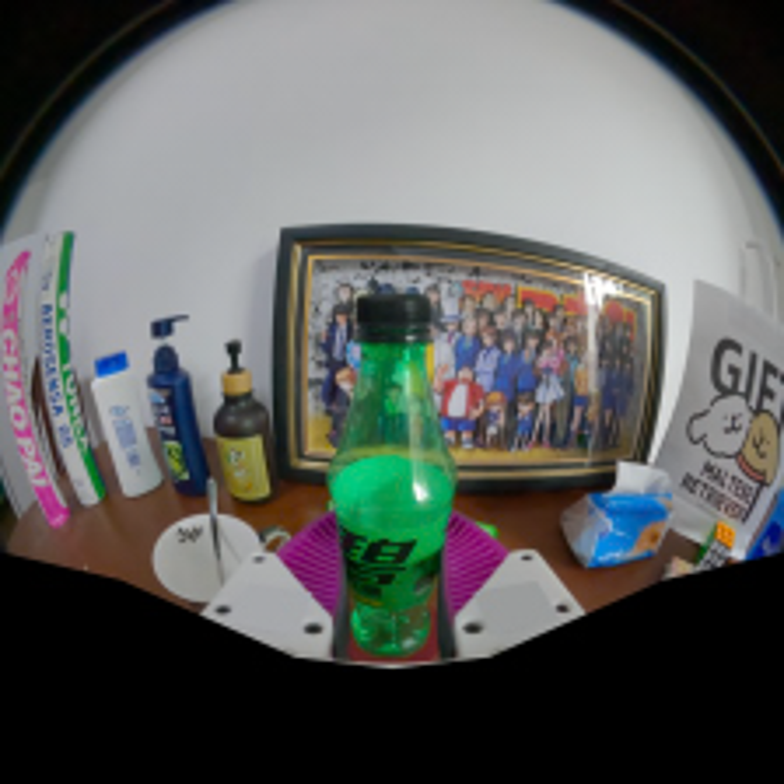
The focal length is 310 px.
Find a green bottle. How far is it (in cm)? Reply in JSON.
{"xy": [390, 481], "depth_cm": 9.5}
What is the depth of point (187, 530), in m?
0.19
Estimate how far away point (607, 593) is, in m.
0.21
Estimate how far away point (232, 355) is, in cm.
31.7
